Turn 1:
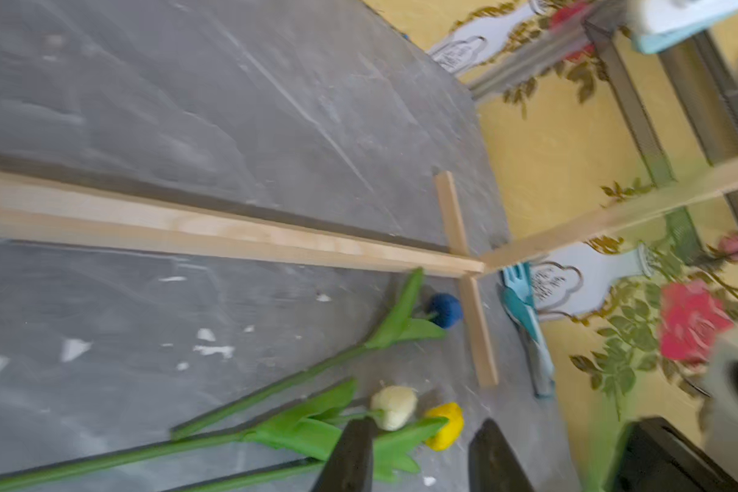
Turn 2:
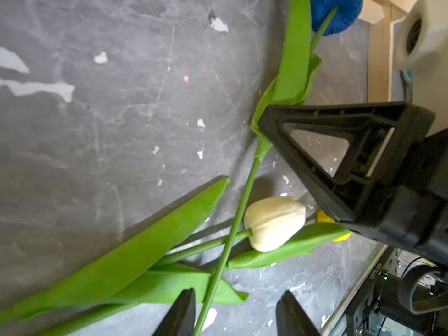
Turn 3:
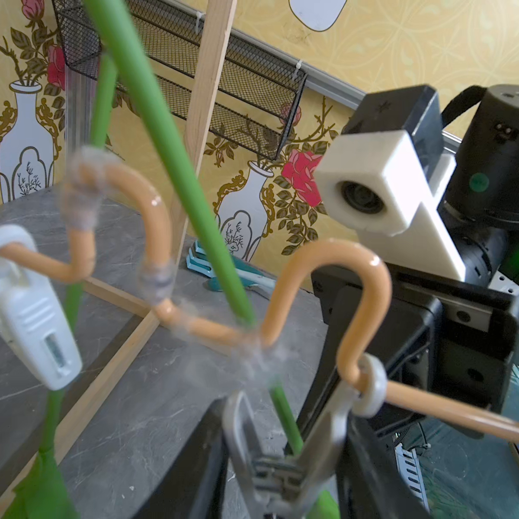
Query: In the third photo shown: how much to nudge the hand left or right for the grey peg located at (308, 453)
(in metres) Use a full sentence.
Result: Measured left/right from the fingertips, the grey peg located at (308, 453) sits 0.009 m to the right.
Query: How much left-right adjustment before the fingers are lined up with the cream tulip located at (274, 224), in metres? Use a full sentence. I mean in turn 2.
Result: The arm's lateral step to align the jaws with the cream tulip located at (274, 224) is 0.029 m to the right.
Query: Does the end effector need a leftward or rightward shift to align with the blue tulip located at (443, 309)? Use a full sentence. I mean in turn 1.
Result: Relative to my fingers, the blue tulip located at (443, 309) is on my right.
